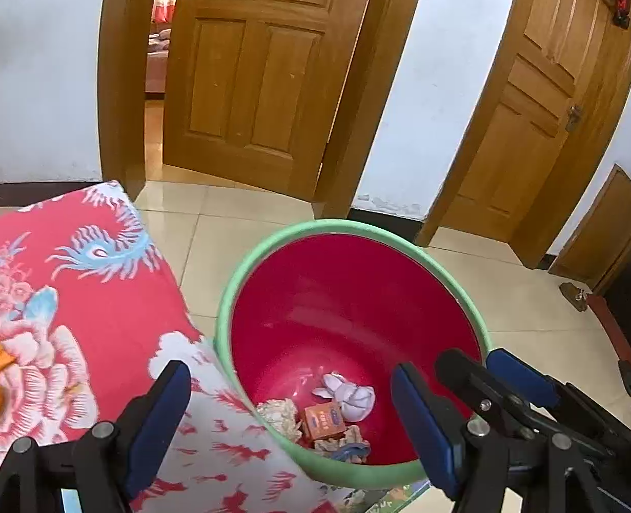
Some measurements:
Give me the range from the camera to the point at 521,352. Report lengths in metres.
1.060 metres.
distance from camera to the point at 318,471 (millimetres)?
Somewhere near 158 millimetres.
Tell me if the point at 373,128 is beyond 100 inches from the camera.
nope
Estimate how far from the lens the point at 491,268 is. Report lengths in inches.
58.2 inches or so.
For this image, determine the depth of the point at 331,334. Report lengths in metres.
It's 0.427 metres away.
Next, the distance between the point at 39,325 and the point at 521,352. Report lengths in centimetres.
Roughly 142.6 centimetres.
